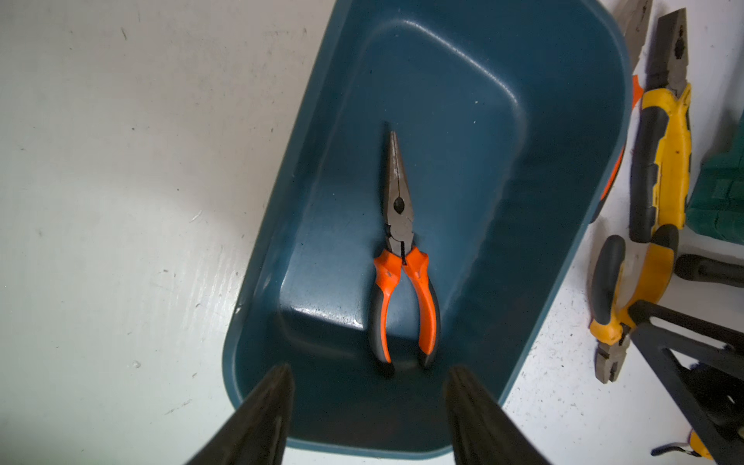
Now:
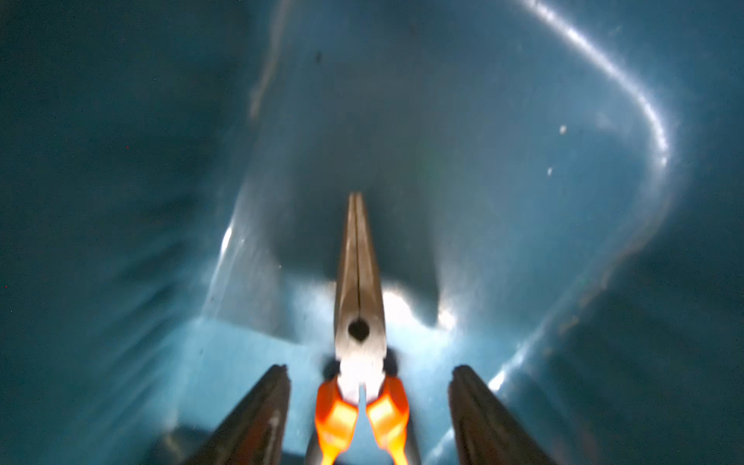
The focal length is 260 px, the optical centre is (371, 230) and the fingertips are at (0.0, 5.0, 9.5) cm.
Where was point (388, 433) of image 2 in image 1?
[419, 269]
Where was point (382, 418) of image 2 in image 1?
[415, 260]
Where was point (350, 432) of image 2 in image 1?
[399, 270]
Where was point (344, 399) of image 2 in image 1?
[393, 252]
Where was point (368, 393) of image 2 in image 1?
[405, 248]
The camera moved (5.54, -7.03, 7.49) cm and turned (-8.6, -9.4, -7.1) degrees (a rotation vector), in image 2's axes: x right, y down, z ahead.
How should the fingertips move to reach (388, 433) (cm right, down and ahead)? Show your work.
Match in image 1: (419, 269)
Lens distortion: small
Corrected for the turn = (419, 269) rotated by (8.6, 9.4, 7.1) degrees = (461, 239)
Disparity in y = 239 - 433 = -194 px
Pixels from centre = 239 - 230 = 9 px
Depth = (focal length * move down - pixels from centre * move ahead) / disparity = (260 * (-7.03) - 9 * 7.49) / (-194) = (-1827.8 - 67.41) / (-194) = -1895.21 / (-194) = 9.8 cm
Right of the camera: about 0.7 cm
Down from the camera: about 7.1 cm
Offset = (right, down, depth) - fingertips = (0.7, 7.1, 9.8) - (0.0, 5.0, 9.5) = (0.7, 2.1, 0.3) cm
Between the fingers? no
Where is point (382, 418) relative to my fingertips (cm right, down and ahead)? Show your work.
Match in image 1: (415, 260)
Lens distortion: small
Corrected for the turn = (415, 260) rotated by (8.6, 9.4, 7.1) degrees = (458, 229)
Disparity in y = 229 - 418 = -189 px
Pixels from centre = 229 - 230 = -1 px
Depth = (focal length * move down - pixels from centre * move ahead) / disparity = (260 * (-7.03) - (-1) * 7.49) / (-189) = (-1827.8 - (-7.49)) / (-189) = -1820.31 / (-189) = 9.6 cm
Right of the camera: about 0.4 cm
Down from the camera: about 6.5 cm
Offset = (right, down, depth) - fingertips = (0.4, 6.5, 9.6) - (0.0, 5.0, 9.5) = (0.4, 1.5, 0.1) cm
Between the fingers? maybe
